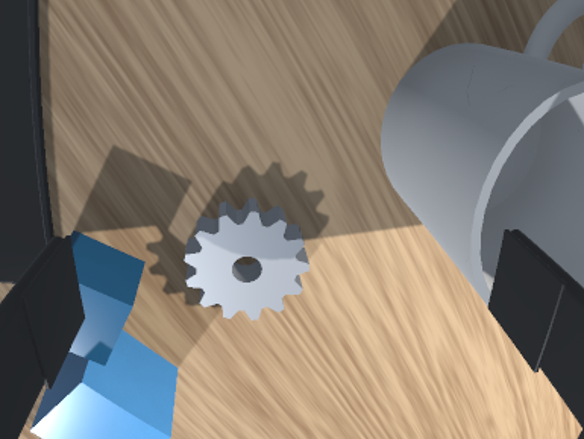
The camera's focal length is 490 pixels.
As the crow flies, the spot at pixel column 220, row 438 to the mug seen at column 557, row 172 is 0.223m.
The camera is separated from the mug seen at column 557, row 172 by 0.192m.
The cube seen at column 103, row 295 has a depth from the camera of 0.176m.
Taking depth into account, the gear seen at column 246, row 240 and the cube seen at column 103, row 295 are 0.060m apart.
Measured from the camera, the spot at pixel column 577, row 429 sits behind the spot at pixel column 355, row 145 by 0.114m.
Of the spot at pixel column 91, row 184 and the spot at pixel column 554, row 37, the lower depth value goes to the spot at pixel column 554, row 37.
In camera coordinates, the gear seen at column 246, row 240 has a depth of 0.196m.
The spot at pixel column 367, row 217 lies at roughly 0.215m from the camera.
